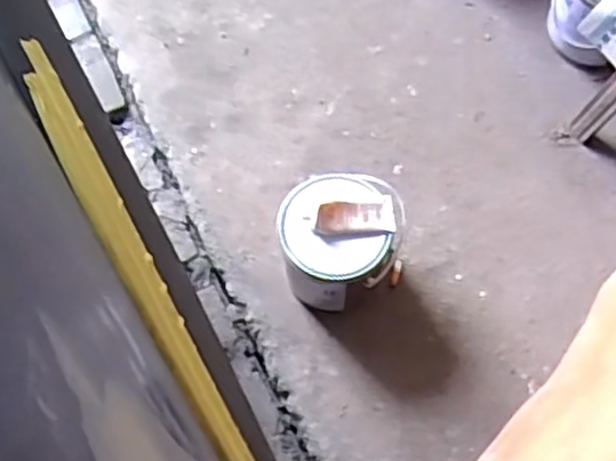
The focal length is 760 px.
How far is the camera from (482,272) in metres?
1.170

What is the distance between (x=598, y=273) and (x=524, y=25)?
0.464 m

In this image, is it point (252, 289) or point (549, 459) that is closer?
point (549, 459)

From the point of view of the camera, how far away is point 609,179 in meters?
1.226

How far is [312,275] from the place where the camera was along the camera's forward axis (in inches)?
39.84

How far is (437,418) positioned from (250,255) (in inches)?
14.90

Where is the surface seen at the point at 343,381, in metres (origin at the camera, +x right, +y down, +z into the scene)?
(0.052, 0.222, 1.111)

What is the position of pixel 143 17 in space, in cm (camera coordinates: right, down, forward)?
(-29.5, -38.3, 137.6)

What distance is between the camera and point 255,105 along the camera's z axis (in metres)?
1.311

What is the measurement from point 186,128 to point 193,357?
1.041m

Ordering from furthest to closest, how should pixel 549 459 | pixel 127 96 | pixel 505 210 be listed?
1. pixel 127 96
2. pixel 505 210
3. pixel 549 459

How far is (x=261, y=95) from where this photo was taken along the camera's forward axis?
51.86 inches

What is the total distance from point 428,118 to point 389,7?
0.237 meters

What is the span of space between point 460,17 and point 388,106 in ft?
0.755

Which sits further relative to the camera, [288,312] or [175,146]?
[175,146]

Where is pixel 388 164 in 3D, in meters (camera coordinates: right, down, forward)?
(0.132, -0.108, 1.245)

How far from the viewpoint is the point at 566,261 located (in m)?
1.169

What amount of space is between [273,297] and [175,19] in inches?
21.94

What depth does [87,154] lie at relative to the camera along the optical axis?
0.283 meters

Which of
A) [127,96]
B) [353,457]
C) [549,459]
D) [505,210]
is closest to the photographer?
[549,459]

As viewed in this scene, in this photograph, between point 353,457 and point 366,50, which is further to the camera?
point 366,50

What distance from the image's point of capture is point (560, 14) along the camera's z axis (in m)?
1.257

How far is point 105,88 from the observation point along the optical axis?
134.8cm
